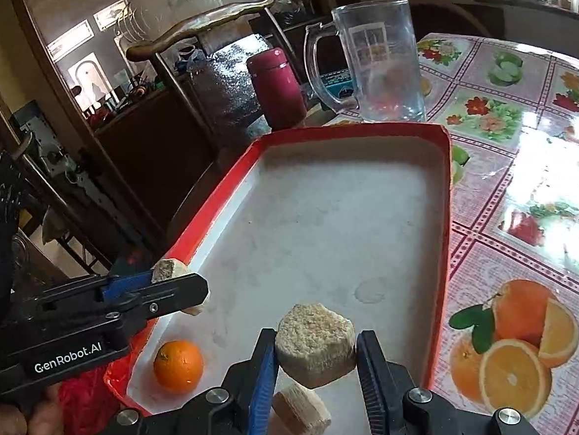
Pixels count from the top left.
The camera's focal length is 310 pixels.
[request] quick depth q: does the red-rimmed white tray @ (336, 216) need to go farther from the cam or closer to the cam to get to the beige cut chunk @ (314, 342)?
[reply] closer
[request] In the picture, does the path from the red-rimmed white tray @ (336, 216) to the beige cut chunk @ (314, 342) go down or up?
[reply] down
[request] Looking at the gripper camera image, is the beige cut chunk @ (314, 342) narrower than 7 centimetres? Write 1 for yes and 0 for no.
[reply] 1
